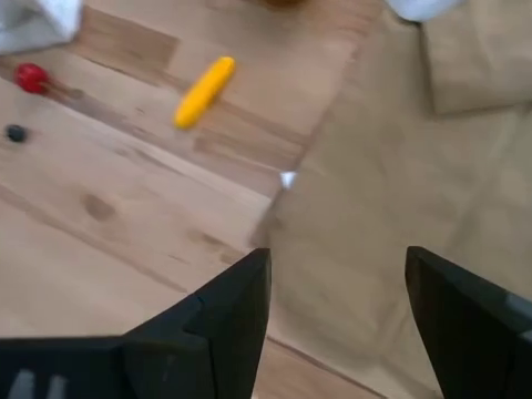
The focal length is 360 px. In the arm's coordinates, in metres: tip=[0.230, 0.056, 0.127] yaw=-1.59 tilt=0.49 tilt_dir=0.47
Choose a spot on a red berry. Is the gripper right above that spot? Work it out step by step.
Red berry: pixel (30, 75)
Spot straight below the gripper: (375, 242)
Offset right in the image ≈ -0.281 m
Offset up in the image ≈ 0.137 m
Image right, in the arm's axes = (cos(yaw), sin(yaw)) = (cos(-1.59), sin(-1.59)) = (-0.019, -1.000)
Image up, in the arm's axes = (-sin(yaw), cos(yaw)) = (1.000, -0.019)
Move = offset right · image right + offset up · image up = -0.281 · (-0.019, -1.000) + 0.137 · (1.000, -0.019) = (0.142, 0.278) m
Goal = tip + move = (0.230, 0.056) + (0.142, 0.278) = (0.372, 0.334) m
Distance to move = √(0.142² + 0.278²) = 0.312 m
Lined up (within 0.02 m)? 0.312 ≥ 0.02, so no
